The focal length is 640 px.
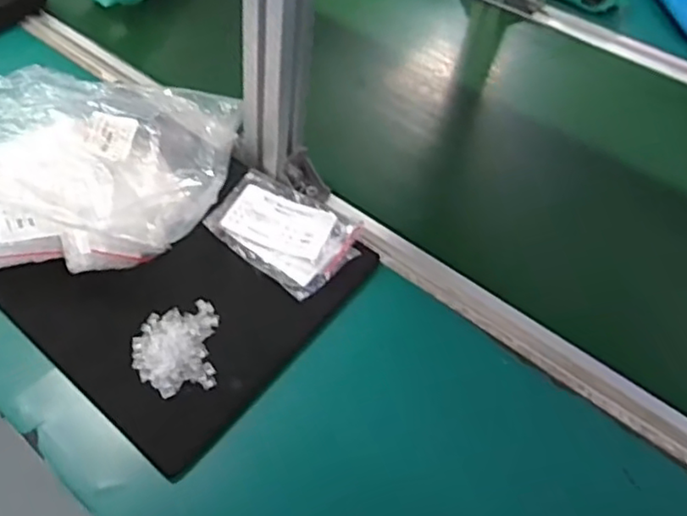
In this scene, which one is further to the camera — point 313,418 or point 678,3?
point 678,3

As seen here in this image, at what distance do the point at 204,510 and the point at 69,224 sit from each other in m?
0.242

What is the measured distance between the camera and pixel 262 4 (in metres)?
0.471

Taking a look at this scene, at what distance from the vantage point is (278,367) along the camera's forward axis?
50.1cm

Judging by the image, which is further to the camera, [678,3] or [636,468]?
[678,3]

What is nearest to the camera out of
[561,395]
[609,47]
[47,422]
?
[47,422]

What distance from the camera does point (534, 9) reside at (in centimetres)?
83.3

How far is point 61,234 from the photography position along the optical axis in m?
0.506

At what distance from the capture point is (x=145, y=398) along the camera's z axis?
473 mm

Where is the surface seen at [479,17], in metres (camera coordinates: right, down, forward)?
(0.178, -0.320, 0.867)

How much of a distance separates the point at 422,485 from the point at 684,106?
528mm

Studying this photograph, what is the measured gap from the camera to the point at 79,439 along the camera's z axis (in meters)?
0.457

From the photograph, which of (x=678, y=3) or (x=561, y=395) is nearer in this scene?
(x=561, y=395)

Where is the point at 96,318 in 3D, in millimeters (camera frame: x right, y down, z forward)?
(-196, 48, 494)

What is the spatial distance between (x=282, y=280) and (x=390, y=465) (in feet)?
0.540

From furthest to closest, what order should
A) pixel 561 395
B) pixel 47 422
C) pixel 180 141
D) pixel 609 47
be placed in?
1. pixel 609 47
2. pixel 180 141
3. pixel 561 395
4. pixel 47 422

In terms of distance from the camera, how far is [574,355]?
54.6cm

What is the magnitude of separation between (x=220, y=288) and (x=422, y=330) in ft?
0.548

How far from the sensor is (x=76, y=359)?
0.486 meters

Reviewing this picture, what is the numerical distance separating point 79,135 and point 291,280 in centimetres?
22.8

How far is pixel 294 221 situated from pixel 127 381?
0.197 metres

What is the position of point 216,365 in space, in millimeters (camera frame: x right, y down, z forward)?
(-99, 82, 493)

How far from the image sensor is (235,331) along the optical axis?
1.676 feet
